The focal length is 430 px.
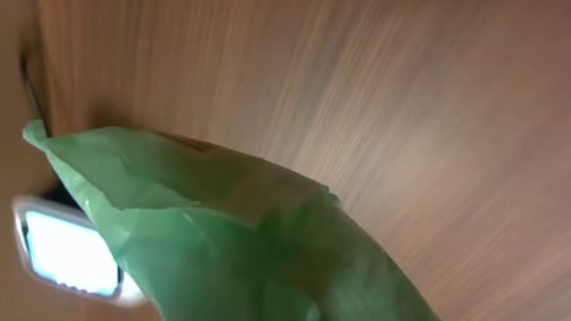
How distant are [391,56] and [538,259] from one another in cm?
13.3

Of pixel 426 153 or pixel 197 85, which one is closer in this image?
pixel 426 153

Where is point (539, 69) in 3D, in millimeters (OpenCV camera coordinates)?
(108, -39, 189)

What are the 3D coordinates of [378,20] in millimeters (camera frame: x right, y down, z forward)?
(44, -67, 207)

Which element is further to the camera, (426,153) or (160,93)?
(160,93)

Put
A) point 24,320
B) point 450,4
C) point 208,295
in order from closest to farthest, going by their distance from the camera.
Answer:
point 208,295 < point 450,4 < point 24,320

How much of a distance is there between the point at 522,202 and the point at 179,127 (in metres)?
0.217

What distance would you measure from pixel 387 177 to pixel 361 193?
0.071 ft

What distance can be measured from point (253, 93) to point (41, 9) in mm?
188

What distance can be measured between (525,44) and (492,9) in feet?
0.066

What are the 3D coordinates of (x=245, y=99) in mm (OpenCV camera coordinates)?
(-26, -38, 267)

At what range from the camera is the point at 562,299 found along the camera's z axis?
0.241 meters

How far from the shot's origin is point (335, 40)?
8.74 inches

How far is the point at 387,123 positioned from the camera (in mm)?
234

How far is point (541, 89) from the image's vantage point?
19.3 centimetres

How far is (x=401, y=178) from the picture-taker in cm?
24.8

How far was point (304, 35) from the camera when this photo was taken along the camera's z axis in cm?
22.8

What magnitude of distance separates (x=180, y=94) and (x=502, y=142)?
0.196 metres

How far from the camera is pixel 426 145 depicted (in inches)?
9.07

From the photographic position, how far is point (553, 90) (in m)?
0.192

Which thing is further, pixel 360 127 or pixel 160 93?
pixel 160 93

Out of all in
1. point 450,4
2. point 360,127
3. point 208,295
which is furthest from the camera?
point 360,127

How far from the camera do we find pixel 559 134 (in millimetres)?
199
